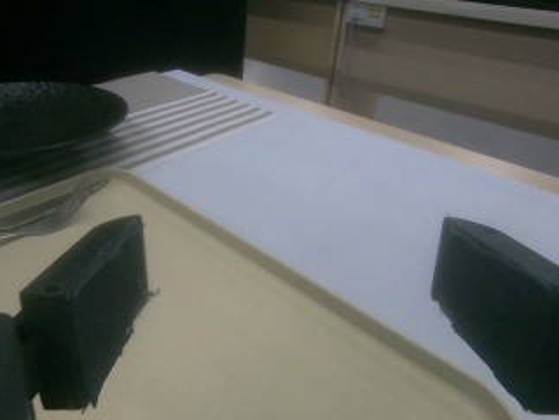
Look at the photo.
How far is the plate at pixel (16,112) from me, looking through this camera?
41.3 cm
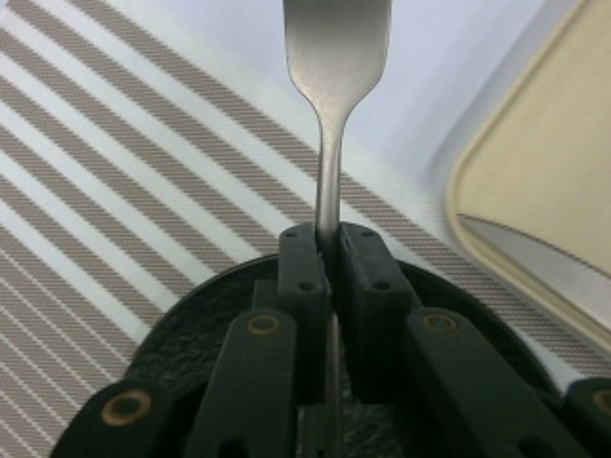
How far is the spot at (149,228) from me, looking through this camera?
21.8 cm
